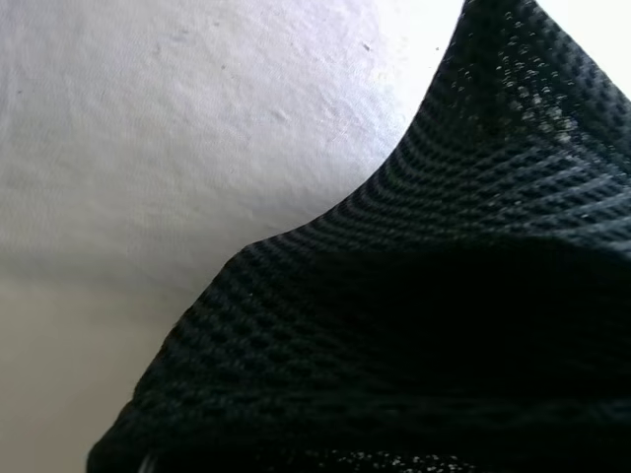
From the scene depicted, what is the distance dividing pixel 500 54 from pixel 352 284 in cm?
5.1

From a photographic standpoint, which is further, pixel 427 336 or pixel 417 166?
pixel 417 166

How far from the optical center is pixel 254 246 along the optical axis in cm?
8.8

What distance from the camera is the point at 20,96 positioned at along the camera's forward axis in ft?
0.298

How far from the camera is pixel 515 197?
0.207 feet

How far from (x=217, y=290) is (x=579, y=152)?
0.234 ft

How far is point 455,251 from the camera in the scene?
6.1cm

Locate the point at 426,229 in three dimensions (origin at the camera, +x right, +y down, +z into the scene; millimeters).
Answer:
(20, -1, 68)

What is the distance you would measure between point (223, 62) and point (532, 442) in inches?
4.40

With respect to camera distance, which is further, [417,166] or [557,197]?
[417,166]

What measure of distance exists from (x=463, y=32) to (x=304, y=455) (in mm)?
81

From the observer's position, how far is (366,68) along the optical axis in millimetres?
128

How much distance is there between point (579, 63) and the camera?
0.073m

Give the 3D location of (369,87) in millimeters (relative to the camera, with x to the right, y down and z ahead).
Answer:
(19, -49, 128)

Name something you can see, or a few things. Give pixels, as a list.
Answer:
- black mesh (445, 295)

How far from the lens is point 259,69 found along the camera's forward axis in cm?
11.5

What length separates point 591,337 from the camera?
1.88 inches

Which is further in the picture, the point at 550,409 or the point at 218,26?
the point at 218,26
